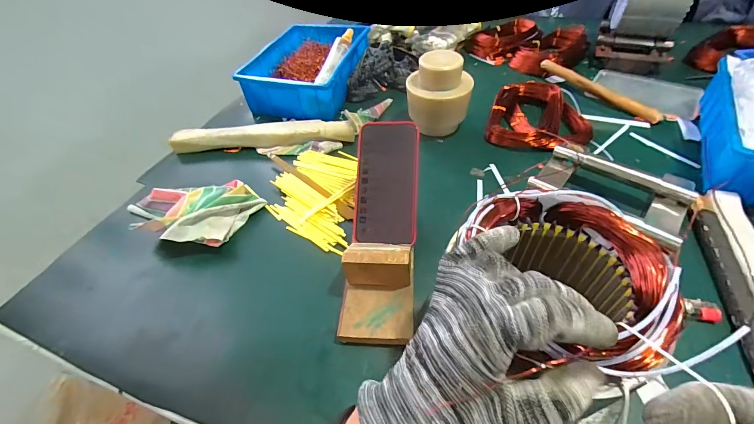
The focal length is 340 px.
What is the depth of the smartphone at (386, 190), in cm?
45.0
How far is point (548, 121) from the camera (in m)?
0.60
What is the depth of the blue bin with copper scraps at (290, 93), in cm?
74.9
